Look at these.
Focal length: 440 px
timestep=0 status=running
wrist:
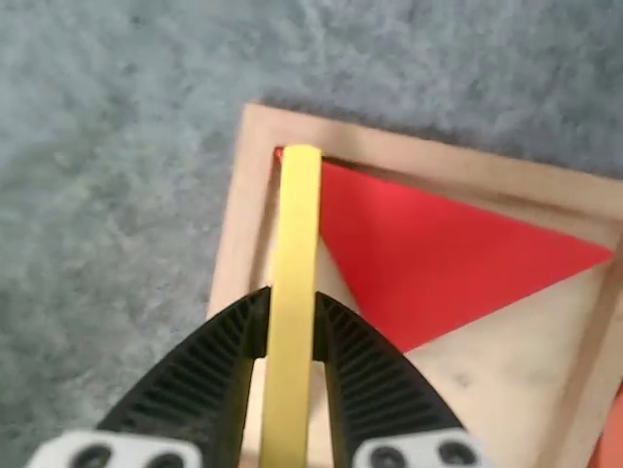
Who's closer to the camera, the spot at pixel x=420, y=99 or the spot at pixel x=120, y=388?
the spot at pixel x=420, y=99
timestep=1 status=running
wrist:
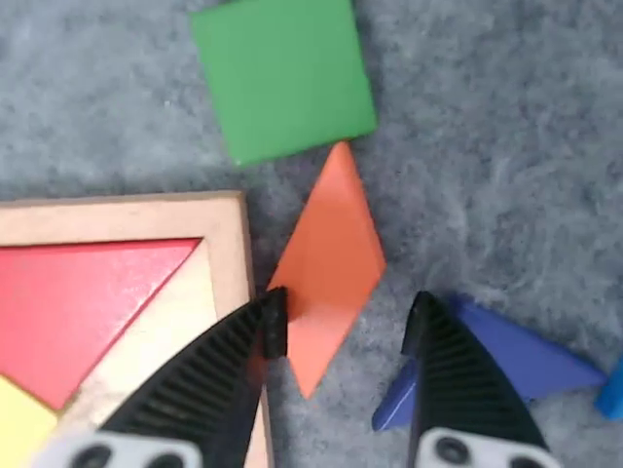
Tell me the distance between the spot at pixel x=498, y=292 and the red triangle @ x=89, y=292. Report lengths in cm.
11.0 cm
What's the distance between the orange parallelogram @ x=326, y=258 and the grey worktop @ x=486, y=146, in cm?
4.8 cm
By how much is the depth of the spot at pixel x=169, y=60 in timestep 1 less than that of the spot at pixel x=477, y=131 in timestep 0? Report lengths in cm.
2.1 cm
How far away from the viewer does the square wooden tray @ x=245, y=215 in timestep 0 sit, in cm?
12.7 cm
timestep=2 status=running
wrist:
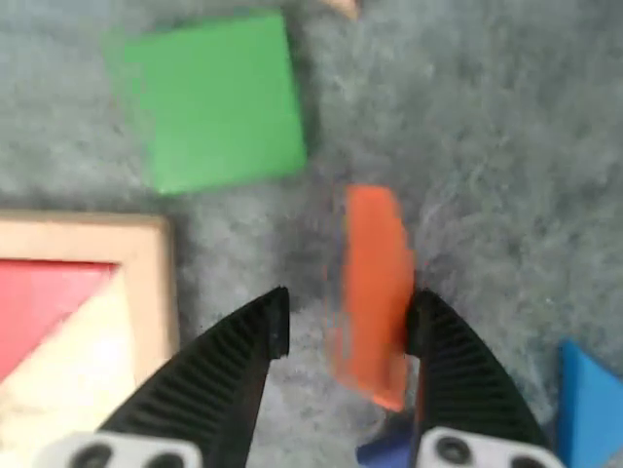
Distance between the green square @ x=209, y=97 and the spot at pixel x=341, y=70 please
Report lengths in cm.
3.1 cm
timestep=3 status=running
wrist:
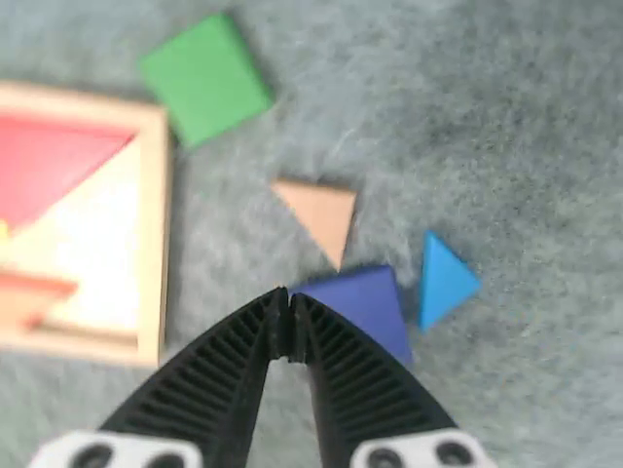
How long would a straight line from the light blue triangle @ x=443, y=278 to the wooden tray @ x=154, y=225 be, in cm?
12.3 cm
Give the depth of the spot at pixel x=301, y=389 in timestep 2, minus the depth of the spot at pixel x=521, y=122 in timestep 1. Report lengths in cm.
2.6 cm
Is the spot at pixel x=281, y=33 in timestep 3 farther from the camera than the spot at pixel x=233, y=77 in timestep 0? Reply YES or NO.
YES
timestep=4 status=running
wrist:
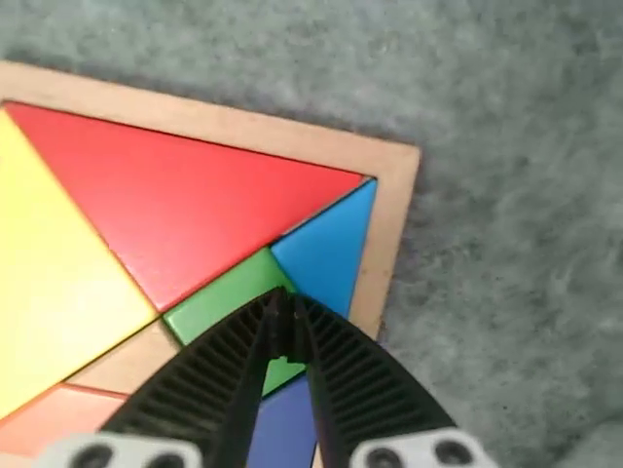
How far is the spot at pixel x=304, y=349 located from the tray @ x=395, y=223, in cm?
4.2 cm
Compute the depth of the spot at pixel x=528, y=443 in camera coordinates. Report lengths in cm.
14.2 cm
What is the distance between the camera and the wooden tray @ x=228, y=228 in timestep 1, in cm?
10.9 cm
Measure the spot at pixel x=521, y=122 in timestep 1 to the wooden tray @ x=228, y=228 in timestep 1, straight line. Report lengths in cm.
7.5 cm
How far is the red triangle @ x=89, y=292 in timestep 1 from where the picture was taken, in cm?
11.7 cm
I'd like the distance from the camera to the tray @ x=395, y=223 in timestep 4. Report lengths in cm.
12.3 cm
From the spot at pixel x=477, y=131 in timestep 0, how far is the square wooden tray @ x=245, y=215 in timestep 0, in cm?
7.1 cm
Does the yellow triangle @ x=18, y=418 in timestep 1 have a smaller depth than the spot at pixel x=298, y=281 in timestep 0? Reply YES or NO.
NO
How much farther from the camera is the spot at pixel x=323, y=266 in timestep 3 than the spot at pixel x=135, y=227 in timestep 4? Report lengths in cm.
7.2 cm
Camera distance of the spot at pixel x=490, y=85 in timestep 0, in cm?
12.5 cm
